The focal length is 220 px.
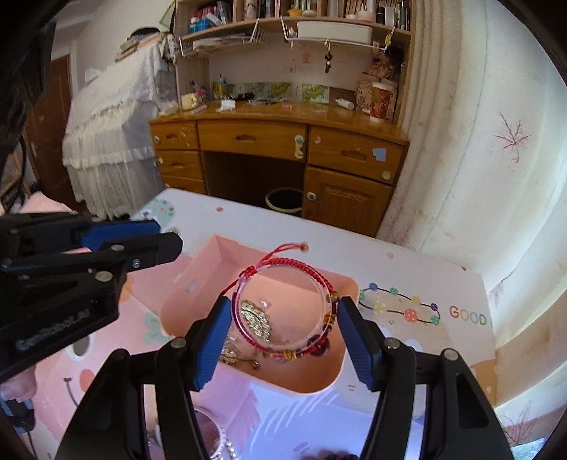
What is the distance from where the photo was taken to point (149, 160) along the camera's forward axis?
3.340 feet

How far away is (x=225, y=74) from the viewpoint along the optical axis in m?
1.021

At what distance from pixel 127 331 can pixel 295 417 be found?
215 mm

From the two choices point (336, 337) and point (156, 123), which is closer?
point (336, 337)

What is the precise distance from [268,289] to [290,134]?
63.3cm

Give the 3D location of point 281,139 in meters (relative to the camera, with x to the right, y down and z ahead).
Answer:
(-0.009, -0.381, 0.729)

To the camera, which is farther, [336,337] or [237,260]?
[237,260]

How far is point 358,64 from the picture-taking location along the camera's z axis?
783 millimetres

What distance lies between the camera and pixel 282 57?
0.886 m

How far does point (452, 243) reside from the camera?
28.6 centimetres

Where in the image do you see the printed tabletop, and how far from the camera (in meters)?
(406, 269), 0.281 meters

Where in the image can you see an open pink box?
[326,382]

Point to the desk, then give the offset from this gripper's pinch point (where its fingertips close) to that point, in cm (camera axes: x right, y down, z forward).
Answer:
(284,137), offset (-0.2, -42.2, 59.0)

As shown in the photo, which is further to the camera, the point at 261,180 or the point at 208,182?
the point at 261,180

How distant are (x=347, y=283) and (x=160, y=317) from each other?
0.190 m

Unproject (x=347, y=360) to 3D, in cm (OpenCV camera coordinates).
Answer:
(6.5, 12.0, 19.4)

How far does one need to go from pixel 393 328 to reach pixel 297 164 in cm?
70.0

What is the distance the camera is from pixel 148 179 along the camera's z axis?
106.8 cm

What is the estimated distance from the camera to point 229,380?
17.7cm

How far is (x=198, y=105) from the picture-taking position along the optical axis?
88.1 centimetres

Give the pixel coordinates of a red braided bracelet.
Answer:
(284, 308)
